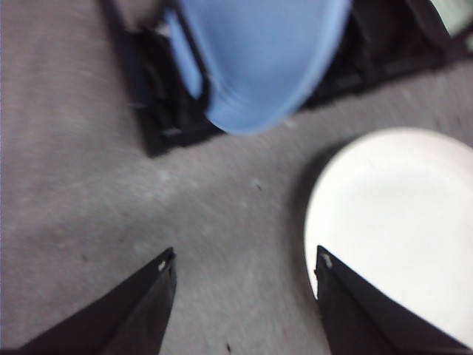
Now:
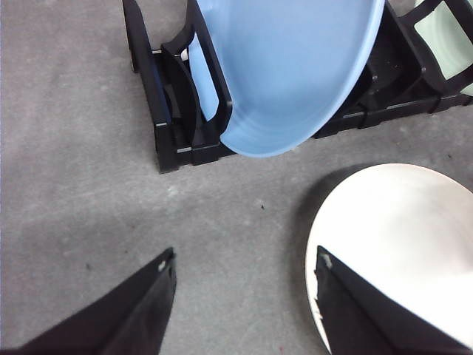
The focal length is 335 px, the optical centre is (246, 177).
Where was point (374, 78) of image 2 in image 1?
[368, 38]
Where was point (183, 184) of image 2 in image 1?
[174, 168]
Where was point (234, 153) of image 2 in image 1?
[223, 131]
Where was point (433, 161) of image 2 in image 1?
[439, 126]
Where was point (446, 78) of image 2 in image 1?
[450, 32]
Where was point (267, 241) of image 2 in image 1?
[264, 220]
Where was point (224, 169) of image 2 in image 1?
[216, 150]
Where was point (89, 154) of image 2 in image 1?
[75, 144]
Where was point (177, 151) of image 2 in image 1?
[165, 133]
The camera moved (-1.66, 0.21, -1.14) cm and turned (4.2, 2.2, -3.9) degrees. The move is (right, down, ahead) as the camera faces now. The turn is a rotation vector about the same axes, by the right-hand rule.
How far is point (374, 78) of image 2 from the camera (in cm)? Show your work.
Same point in image 1: (368, 38)
Lens distortion: small
Without the rotation = (368, 38) rotated by (-4.2, -2.2, 3.9) degrees = (359, 75)
Shift in x = 359 - 374 = -15 px
Pixels from centre = 359 - 246 = 113 px
Depth = (focal length * move right - pixels from centre * move ahead) / shift = (335 * (-1.66) - 113 * (-1.14)) / (-15) = (-556.1 - (-128.82)) / (-15) = -427.28 / (-15) = 28.5 cm
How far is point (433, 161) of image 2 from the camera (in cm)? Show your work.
Same point in image 1: (439, 126)
Lens distortion: small
Without the rotation = (439, 126) rotated by (-4.2, -2.2, 3.9) degrees = (423, 164)
Shift in x = 423 - 433 = -10 px
Pixels from centre = 423 - 246 = 177 px
Depth = (focal length * move right - pixels from centre * move ahead) / shift = (335 * (-1.66) - 177 * (-1.14)) / (-10) = (-556.1 - (-201.78)) / (-10) = -354.32 / (-10) = 35.4 cm
